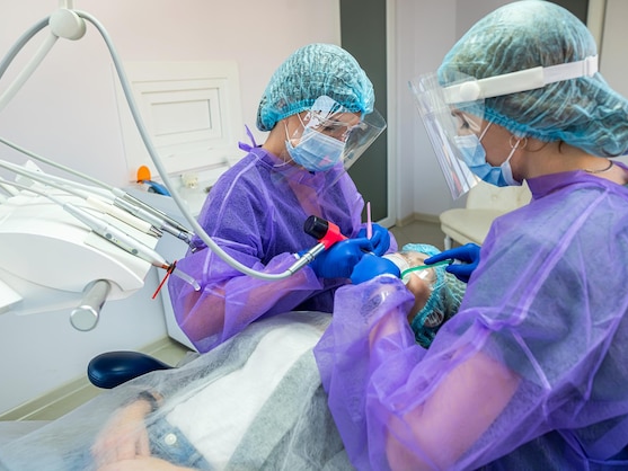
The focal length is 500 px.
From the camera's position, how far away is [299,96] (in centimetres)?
116

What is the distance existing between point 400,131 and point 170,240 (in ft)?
7.39

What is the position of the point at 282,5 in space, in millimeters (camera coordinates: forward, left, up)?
(2685, 169, 1239)

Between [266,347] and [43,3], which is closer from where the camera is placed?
[266,347]

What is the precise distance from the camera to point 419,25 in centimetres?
364

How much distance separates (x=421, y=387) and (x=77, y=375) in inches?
73.5

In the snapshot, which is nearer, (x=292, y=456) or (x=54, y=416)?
(x=292, y=456)

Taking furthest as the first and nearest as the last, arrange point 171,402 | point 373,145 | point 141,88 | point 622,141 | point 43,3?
1. point 373,145
2. point 141,88
3. point 43,3
4. point 171,402
5. point 622,141

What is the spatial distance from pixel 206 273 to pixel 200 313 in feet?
0.34

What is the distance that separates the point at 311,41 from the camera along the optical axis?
115 inches

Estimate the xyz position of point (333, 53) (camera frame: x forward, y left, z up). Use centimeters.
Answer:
(118, -5, 43)

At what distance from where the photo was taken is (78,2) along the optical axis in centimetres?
190

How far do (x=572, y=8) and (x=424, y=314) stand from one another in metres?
2.61

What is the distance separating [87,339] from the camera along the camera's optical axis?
2.12 m

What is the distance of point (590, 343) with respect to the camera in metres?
0.63

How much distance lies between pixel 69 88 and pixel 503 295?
1846 millimetres

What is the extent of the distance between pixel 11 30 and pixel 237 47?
101 cm

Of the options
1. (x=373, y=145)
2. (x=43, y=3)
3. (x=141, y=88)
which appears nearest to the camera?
(x=43, y=3)

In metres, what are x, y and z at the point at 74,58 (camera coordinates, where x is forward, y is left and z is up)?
(1.92, 0.91, 0.68)

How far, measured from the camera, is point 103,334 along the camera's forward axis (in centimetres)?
216

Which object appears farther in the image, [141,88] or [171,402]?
[141,88]

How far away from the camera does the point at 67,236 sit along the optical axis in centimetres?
70

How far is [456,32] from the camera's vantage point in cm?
349
